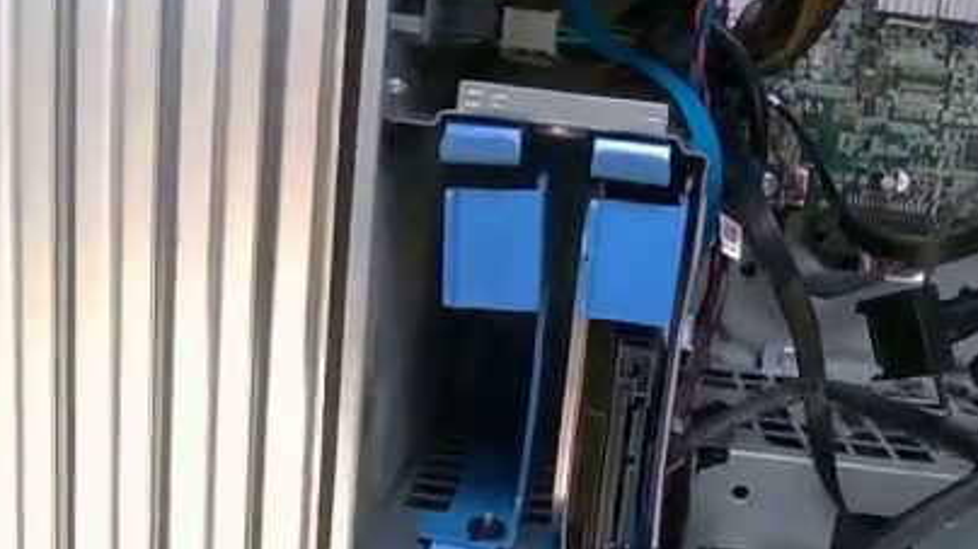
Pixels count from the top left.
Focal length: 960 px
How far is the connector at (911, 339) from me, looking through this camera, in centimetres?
15.3
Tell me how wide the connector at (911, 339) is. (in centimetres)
1.2
